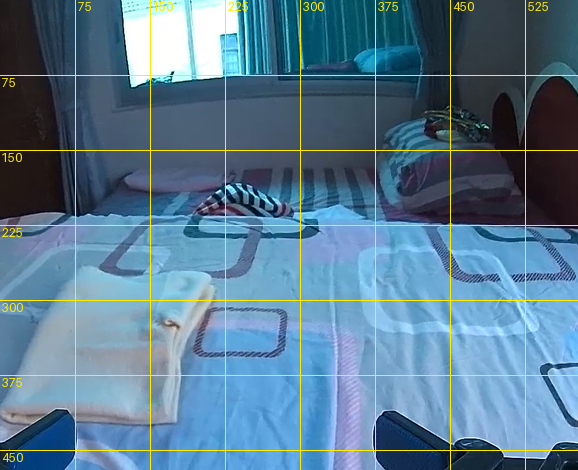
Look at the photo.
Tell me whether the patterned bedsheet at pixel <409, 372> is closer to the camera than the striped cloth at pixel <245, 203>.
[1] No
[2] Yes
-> [2]
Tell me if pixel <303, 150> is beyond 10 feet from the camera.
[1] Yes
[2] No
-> [2]
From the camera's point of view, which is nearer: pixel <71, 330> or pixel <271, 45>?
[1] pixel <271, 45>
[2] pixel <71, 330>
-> [2]
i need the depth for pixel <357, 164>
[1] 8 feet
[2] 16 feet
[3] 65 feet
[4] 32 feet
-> [1]
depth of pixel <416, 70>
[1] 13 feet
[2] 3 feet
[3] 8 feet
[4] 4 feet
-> [3]
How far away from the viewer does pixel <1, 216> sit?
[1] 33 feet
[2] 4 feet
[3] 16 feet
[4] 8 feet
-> [4]
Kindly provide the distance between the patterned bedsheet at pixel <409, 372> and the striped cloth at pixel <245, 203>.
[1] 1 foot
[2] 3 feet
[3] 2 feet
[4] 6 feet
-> [2]
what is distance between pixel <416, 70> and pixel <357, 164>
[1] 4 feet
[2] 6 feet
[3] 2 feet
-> [3]
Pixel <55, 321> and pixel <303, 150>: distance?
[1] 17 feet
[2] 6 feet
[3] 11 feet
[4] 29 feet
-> [2]
